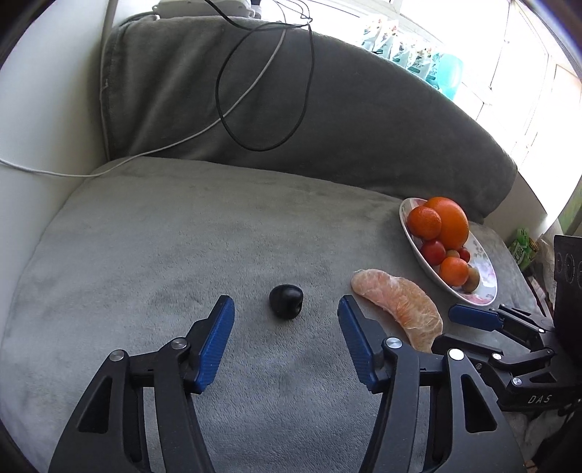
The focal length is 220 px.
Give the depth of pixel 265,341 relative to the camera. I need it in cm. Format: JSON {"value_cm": 13.5}
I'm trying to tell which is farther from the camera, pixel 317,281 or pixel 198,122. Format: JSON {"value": "pixel 198,122"}
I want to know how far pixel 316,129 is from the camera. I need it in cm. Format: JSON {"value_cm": 26.2}
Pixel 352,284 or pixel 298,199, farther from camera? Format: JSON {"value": "pixel 298,199"}
